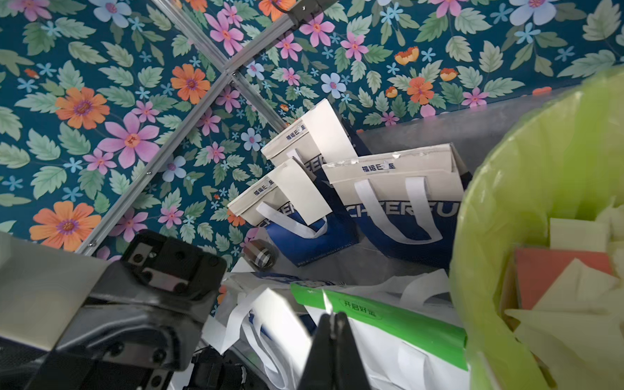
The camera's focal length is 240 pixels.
the surface at x=569, y=176–the surface at x=287, y=56 distance (cm): 73.0
the surface at x=287, y=56 depth estimate (cm): 73.5
distant one of the surface at x=509, y=56, the surface at x=424, y=347: surface at x=509, y=56
camera distance difference the surface at x=321, y=10 vs the surface at x=456, y=322 (cm): 38.0
